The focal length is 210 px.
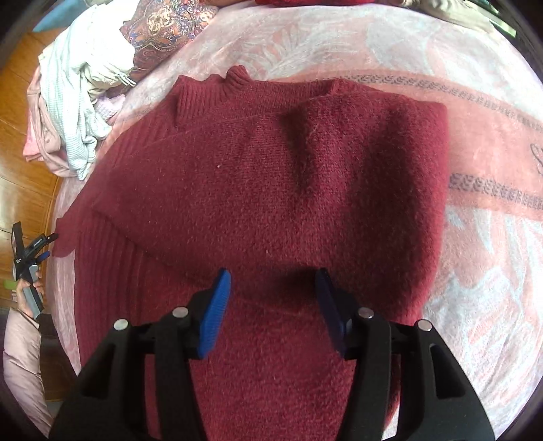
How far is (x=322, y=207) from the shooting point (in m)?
0.129

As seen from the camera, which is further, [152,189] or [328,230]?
[152,189]

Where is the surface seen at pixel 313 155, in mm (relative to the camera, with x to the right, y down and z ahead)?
(27, -46, 134)

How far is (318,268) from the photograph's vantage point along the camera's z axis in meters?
0.125

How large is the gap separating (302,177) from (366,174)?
4.3 centimetres

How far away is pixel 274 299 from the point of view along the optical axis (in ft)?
0.446

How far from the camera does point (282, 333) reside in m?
0.129

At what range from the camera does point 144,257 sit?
19.0 cm

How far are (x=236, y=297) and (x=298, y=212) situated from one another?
0.077 m

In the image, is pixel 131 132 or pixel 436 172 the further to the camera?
pixel 131 132

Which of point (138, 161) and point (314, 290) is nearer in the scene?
point (314, 290)

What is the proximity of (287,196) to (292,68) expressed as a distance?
174mm

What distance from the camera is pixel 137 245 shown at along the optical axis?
7.80 inches

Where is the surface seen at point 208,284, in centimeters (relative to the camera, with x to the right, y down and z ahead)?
(-5.2, 4.9, 15.7)

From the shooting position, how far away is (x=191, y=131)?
203mm

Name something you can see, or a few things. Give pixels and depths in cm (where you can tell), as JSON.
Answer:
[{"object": "pink bedspread", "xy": [475, 254]}, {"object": "patterned fabric", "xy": [163, 30]}, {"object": "dark red knit sweater", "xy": [271, 176], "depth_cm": 14.9}]

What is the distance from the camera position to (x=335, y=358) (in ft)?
0.365

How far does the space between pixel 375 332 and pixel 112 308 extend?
297mm
